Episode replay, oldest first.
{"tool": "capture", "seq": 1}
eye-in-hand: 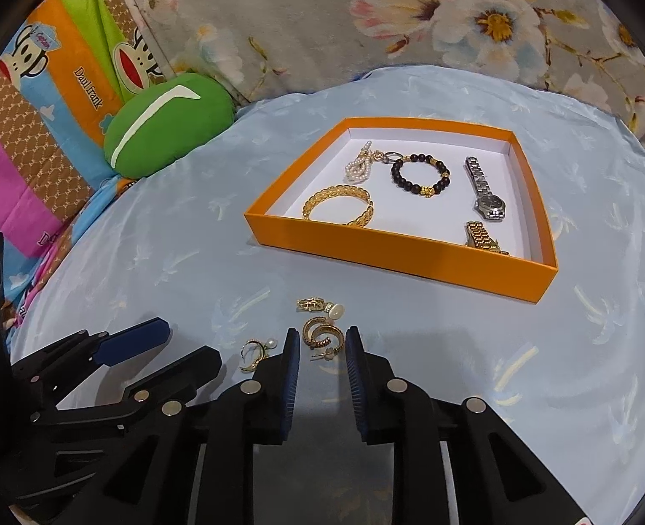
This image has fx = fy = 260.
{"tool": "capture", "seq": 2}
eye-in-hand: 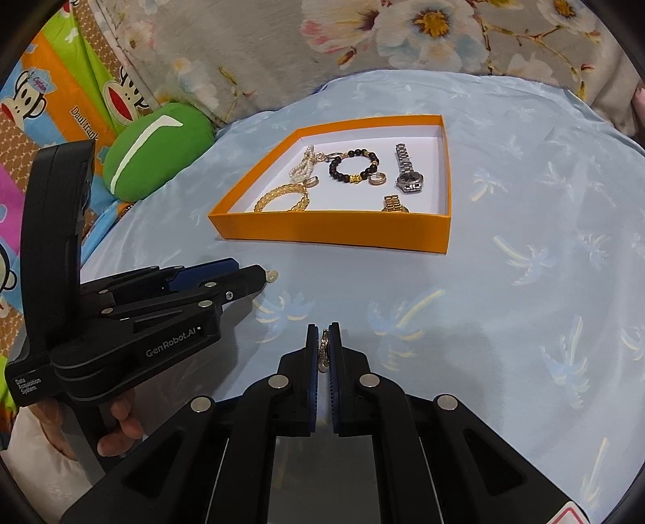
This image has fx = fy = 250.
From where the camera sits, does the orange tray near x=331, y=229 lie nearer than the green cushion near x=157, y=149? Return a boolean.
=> True
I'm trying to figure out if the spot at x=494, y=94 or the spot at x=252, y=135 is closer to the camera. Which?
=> The spot at x=494, y=94.
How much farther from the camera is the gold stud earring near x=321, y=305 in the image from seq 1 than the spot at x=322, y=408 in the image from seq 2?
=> 3.9 cm.
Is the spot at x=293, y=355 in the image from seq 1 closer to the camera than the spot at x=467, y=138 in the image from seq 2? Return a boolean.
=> True
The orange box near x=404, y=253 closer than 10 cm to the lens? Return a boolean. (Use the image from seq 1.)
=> False
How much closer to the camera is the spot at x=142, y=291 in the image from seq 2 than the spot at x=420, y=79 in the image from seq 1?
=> 20.7 cm.
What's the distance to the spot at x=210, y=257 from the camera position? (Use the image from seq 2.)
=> ~22.7 cm.
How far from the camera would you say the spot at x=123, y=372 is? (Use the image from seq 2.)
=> ~6.6 cm.
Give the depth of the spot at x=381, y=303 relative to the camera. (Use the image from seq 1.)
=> ~14.6 cm.
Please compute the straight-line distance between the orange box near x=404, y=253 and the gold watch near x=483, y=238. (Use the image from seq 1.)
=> ~6.1 cm.
